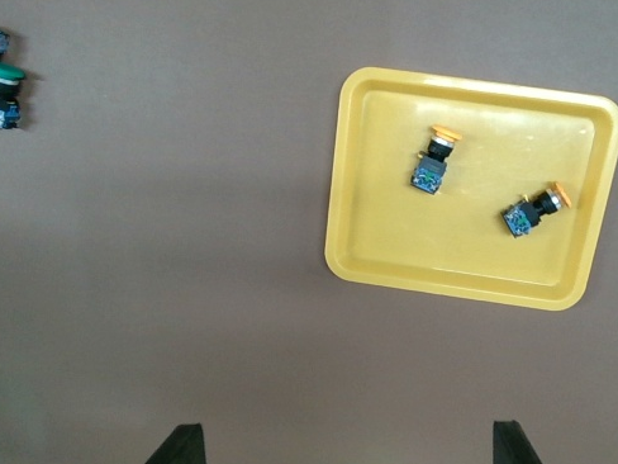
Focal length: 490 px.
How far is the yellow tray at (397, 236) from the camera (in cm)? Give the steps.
Physical span ~ 33.9 cm
Edge pixels: (333, 171), (604, 207)
Apparent span = sqrt((604 - 333)**2 + (207 - 171)**2) = 273 px
Depth = focal length * physical span / apparent span = 490 * 33.9 / 273 = 60.8 cm
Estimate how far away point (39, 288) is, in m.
0.72
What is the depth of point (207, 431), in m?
0.76
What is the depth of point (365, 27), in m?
0.59
